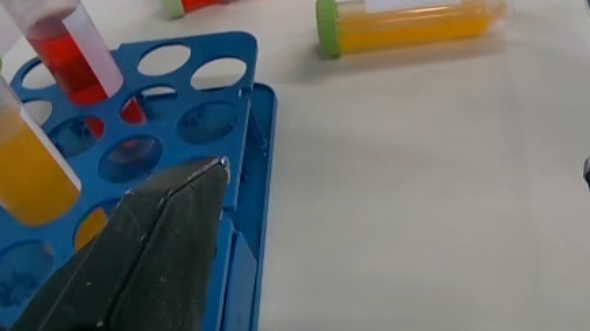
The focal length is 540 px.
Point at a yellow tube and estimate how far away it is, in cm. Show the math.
Pixel: (402, 21)
Edge pixels: (317, 28), (510, 14)
Span in the image = √((510 − 317)² + (28 − 14)²) = 194 px
Real span ≈ 11.8 cm
Distance = focal length × real span ÷ span in the image = 540 × 11.8 ÷ 194 = 32.8 cm
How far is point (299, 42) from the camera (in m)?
0.345
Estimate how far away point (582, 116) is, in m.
0.279
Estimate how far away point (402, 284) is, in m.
0.225
